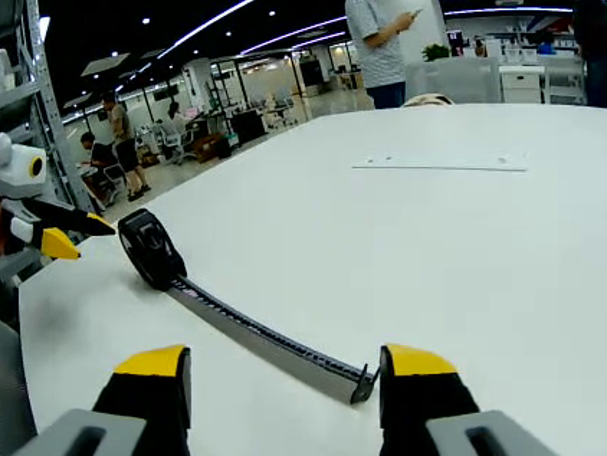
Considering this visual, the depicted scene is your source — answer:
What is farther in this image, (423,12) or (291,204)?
(423,12)

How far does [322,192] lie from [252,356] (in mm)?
300

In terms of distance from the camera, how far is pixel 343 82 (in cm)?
515.5

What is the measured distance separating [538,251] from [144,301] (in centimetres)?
40.8

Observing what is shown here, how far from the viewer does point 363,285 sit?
257mm

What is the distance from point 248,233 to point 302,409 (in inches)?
10.36

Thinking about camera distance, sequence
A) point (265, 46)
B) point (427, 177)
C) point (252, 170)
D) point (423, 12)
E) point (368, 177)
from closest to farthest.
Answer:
point (427, 177) < point (368, 177) < point (252, 170) < point (423, 12) < point (265, 46)

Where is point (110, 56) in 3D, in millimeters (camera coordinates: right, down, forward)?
(-3411, -2983, 3954)

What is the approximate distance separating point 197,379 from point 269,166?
53.6 centimetres

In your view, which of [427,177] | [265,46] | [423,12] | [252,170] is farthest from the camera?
[265,46]

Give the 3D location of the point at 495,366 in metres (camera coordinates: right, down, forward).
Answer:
(0.121, 0.089, 0.150)

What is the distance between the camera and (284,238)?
36.4 cm

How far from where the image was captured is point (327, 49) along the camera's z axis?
511.6 centimetres

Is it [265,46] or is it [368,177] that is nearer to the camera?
[368,177]

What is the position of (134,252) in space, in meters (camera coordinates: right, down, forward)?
(-0.189, 0.030, 0.305)

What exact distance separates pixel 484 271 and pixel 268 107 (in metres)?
5.41

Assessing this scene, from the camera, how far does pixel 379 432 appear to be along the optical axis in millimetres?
140

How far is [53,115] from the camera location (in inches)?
28.81

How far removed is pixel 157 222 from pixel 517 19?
293.42 inches

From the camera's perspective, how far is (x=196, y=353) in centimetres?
22.5

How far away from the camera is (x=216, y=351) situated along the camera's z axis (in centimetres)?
22.3

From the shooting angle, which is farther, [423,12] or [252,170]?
[423,12]

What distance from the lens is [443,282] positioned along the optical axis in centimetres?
23.1
